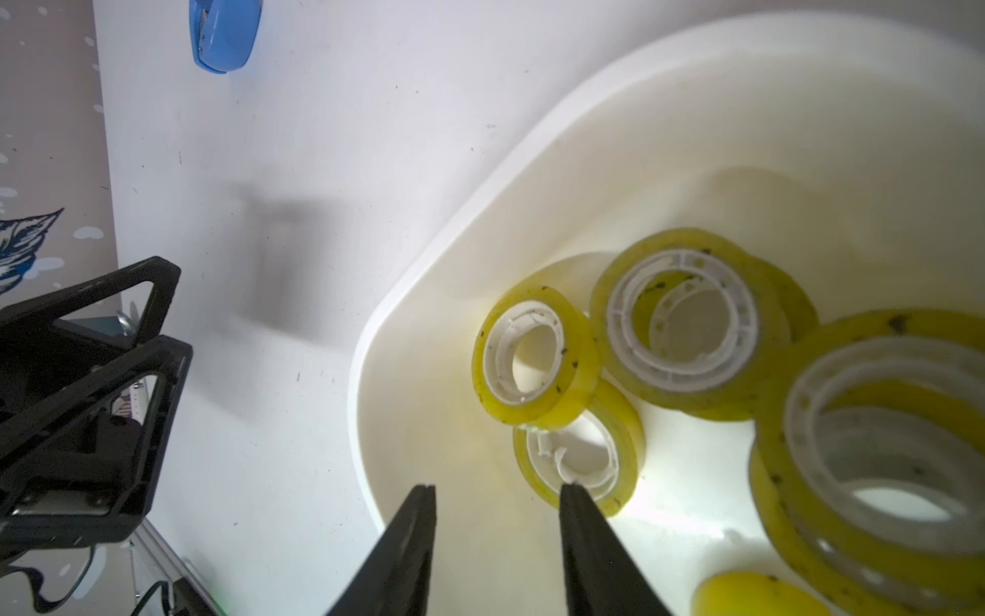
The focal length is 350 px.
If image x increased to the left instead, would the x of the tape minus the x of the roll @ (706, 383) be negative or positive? positive
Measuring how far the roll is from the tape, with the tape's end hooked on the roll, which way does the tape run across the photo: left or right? left
